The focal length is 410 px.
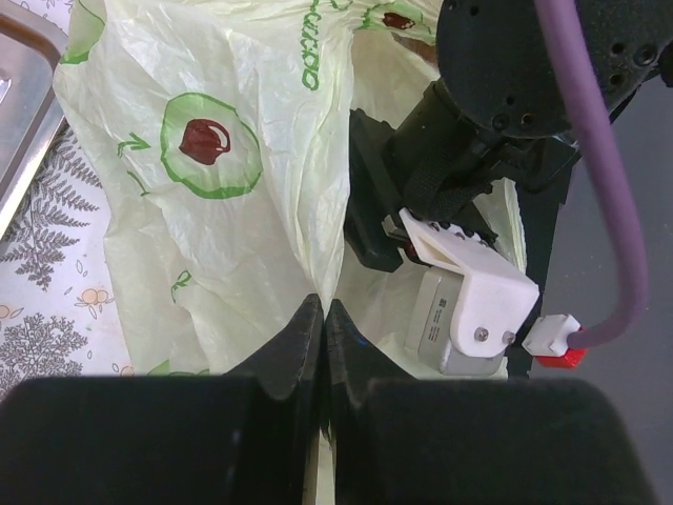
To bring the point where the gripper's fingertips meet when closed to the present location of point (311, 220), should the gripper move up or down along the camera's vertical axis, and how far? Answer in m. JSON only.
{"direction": "up", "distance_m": 0.030}

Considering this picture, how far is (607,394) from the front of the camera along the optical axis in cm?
45.3

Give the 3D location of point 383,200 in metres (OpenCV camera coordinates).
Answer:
(0.027, -0.027, 0.199)

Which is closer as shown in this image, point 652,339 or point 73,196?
point 73,196

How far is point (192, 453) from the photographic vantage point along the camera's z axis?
30 mm

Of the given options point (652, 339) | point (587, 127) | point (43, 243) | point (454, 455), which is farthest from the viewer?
point (652, 339)

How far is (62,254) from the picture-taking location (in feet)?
0.929

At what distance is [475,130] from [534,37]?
0.230 feet

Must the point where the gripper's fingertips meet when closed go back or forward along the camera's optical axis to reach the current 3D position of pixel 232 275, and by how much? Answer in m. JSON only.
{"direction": "forward", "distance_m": 0.048}

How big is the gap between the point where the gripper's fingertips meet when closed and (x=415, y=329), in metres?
0.056

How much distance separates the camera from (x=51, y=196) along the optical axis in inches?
11.08

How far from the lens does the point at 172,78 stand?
17.8 centimetres

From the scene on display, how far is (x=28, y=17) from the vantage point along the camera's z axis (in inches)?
10.74

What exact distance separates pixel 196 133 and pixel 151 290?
0.429 ft

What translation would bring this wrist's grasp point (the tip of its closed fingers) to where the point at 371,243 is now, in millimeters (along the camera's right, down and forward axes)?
(22, -24, 47)

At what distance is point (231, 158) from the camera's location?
0.182 m

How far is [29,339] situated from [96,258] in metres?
0.068

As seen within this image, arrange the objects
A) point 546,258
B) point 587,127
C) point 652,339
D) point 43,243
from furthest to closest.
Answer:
point 652,339 > point 546,258 > point 43,243 > point 587,127

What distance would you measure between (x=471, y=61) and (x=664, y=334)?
1.760 feet

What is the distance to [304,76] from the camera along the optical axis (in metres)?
0.150

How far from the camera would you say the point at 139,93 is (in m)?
0.186

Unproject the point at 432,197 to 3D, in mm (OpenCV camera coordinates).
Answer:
(49, -28, 193)

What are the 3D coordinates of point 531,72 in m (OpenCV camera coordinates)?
(0.057, -0.052, 0.115)

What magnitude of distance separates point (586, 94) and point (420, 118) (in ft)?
0.335
